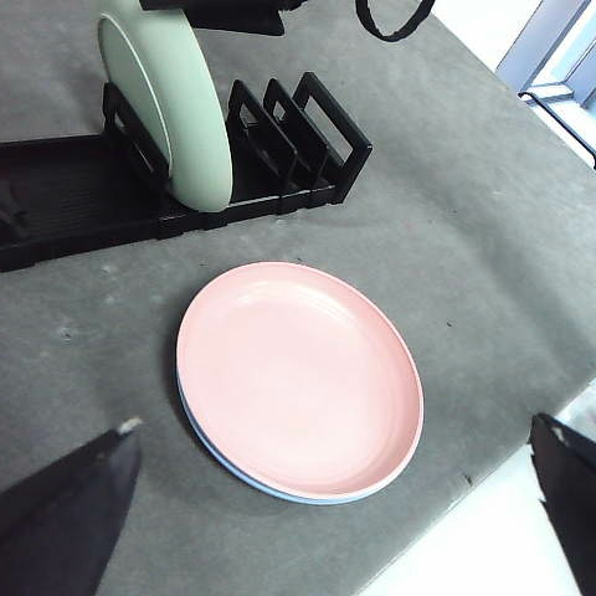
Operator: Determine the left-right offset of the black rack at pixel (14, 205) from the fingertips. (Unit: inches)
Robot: Left by 9.9 inches.
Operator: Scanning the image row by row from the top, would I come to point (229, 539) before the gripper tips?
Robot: No.
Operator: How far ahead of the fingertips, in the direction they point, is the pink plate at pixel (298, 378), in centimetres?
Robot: Approx. 29.8 centimetres.
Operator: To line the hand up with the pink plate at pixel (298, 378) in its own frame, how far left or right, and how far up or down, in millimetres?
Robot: Left by 32 millimetres; down by 149 millimetres.
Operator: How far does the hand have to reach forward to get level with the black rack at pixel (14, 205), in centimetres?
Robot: Approx. 33.3 centimetres.
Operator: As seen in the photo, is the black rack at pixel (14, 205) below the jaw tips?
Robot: No.
